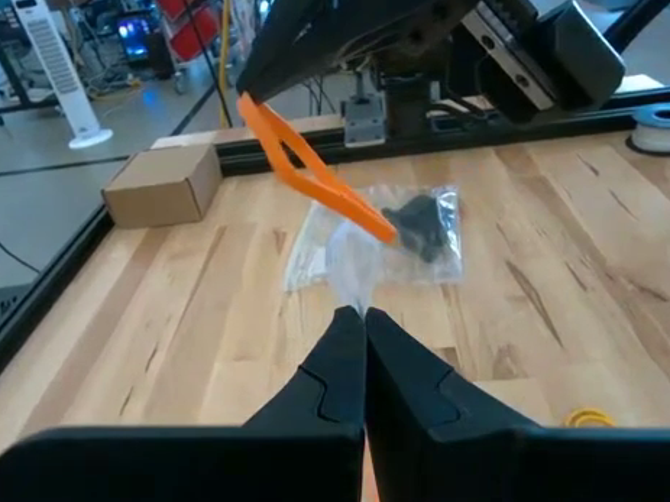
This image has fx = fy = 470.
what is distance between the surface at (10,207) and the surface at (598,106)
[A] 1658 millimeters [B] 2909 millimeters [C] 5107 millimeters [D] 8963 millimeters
[B]

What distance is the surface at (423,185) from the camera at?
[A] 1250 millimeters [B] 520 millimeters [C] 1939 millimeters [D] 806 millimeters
[B]

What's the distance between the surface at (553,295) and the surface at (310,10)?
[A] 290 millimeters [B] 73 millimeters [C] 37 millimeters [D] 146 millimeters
[A]

